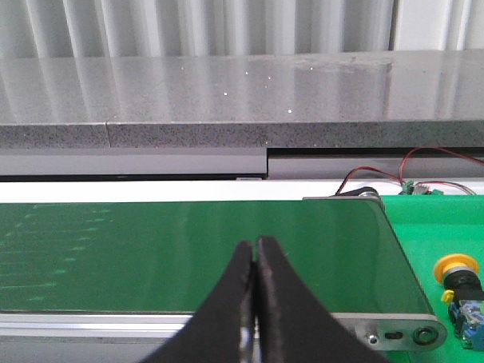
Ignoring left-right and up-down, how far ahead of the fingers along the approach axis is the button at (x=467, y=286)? 18.2 cm.
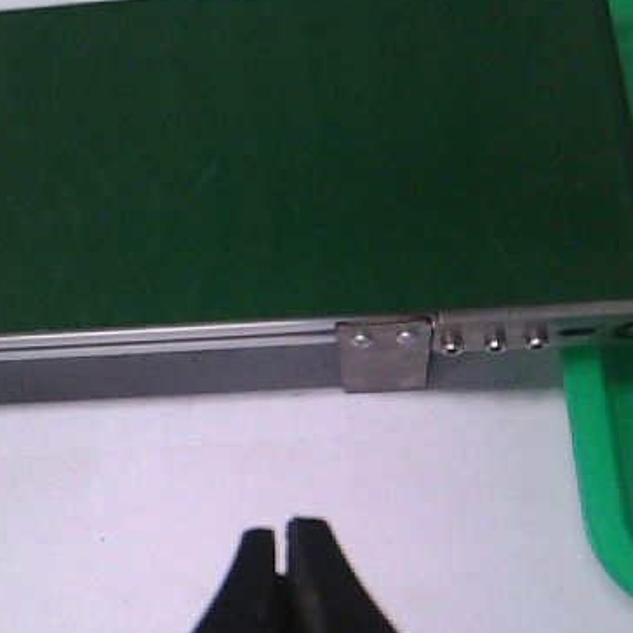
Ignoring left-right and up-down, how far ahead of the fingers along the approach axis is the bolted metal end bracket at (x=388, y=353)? 19.2 cm.
